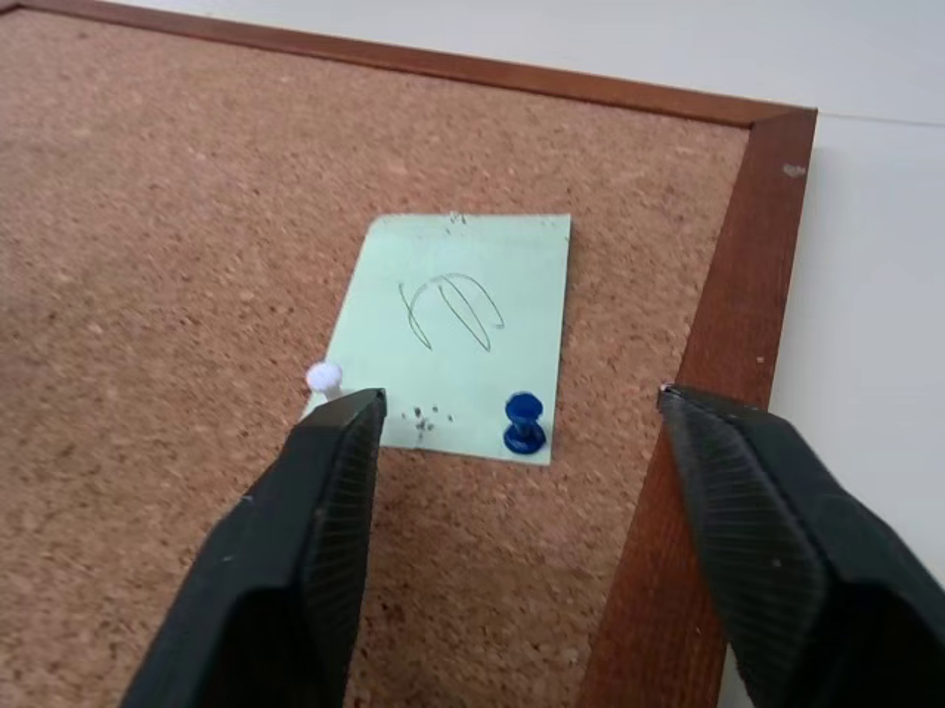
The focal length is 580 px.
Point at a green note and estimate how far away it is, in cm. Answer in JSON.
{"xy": [448, 325], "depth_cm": 13.2}
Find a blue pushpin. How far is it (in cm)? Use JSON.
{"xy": [523, 435], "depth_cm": 11.0}
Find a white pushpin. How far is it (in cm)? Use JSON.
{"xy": [322, 376], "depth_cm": 11.0}
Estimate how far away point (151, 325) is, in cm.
13.8
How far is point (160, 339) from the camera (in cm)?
13.4
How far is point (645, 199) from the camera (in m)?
0.162
